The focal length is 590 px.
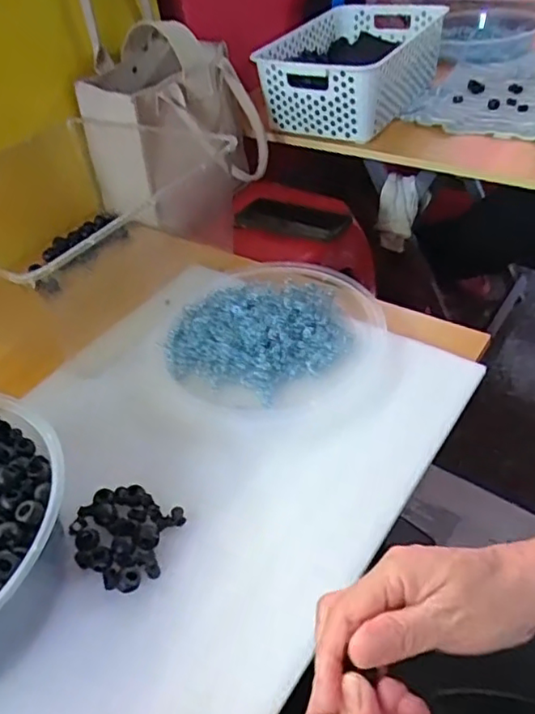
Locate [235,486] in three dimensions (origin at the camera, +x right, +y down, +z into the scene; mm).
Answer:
(-27, 109, 505)

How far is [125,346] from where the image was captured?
64.8cm

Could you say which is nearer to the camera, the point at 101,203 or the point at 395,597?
the point at 395,597

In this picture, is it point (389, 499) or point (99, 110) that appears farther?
point (99, 110)

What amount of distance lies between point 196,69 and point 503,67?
45.4 cm

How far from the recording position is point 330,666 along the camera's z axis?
30.2 centimetres

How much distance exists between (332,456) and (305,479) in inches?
1.33

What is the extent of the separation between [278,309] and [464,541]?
417 mm

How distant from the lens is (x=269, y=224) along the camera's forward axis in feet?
3.276

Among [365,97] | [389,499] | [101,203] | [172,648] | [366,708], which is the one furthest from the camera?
[101,203]

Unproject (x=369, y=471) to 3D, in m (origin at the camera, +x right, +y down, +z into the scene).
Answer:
(0.088, 0.099, 0.518)

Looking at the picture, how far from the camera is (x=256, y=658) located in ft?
1.369

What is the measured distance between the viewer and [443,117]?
0.812 m

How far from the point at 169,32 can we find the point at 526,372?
0.854 meters

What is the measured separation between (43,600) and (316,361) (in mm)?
312

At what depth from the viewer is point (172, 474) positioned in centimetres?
51.4

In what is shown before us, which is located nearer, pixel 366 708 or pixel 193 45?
pixel 366 708

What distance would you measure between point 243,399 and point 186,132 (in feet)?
1.368

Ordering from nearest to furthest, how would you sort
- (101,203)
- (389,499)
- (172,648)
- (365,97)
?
(172,648), (389,499), (365,97), (101,203)

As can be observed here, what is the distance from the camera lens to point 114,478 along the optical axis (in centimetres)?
51.7

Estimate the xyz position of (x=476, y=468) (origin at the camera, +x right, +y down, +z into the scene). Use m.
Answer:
(0.356, 0.190, 1.018)

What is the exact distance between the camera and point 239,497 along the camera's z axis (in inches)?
19.67

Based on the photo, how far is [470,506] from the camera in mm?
803
